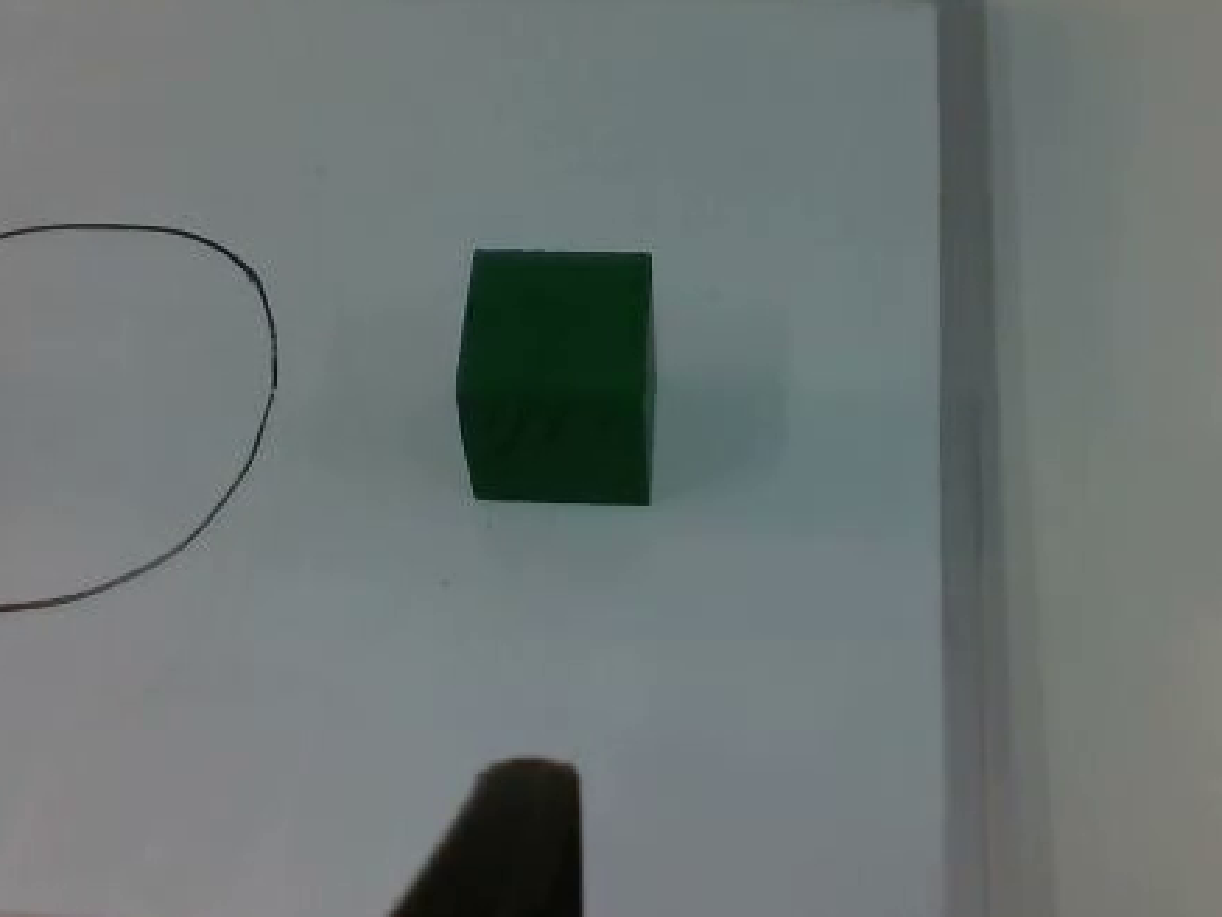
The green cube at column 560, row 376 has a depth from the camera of 17 inches.
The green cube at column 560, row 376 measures 2 inches across.
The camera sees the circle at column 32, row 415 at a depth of 20 inches.
